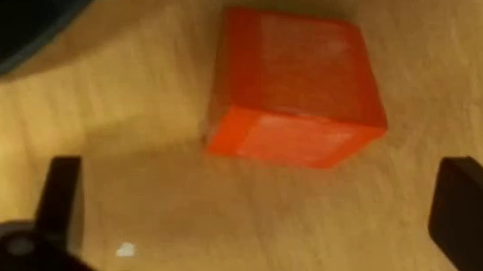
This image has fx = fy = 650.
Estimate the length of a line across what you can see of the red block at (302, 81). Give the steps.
Physical size ≈ 4.3 cm
Edge pixels: (291, 164), (311, 17)
Size in pixels = √((311 − 291)² + (164 − 17)²) = 148 px
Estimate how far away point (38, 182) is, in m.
0.208
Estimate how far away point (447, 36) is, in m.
0.197
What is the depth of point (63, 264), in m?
0.109
